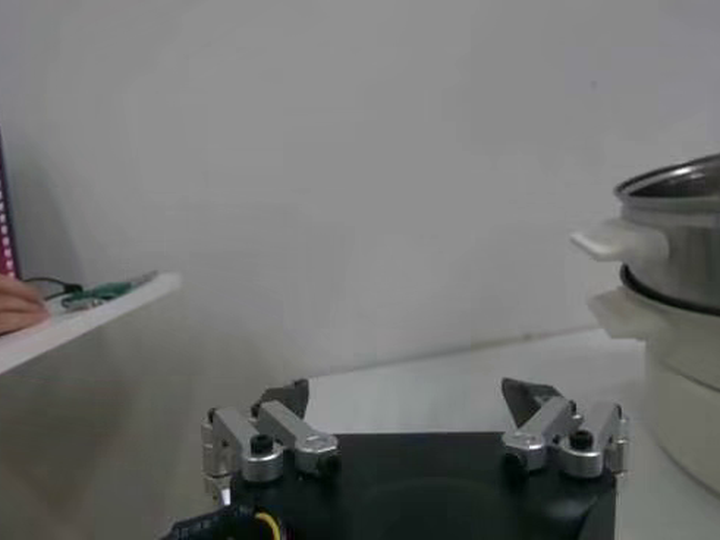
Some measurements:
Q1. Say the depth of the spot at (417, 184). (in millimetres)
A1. 660 millimetres.

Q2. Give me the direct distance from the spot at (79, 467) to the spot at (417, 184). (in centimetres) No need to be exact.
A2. 77 centimetres.

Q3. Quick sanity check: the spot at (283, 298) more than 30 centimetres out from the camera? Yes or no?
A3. Yes.

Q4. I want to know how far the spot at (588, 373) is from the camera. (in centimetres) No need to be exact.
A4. 54 centimetres.

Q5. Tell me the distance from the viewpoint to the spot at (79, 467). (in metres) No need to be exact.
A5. 0.87 metres.

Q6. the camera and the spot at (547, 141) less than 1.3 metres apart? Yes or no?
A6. Yes.

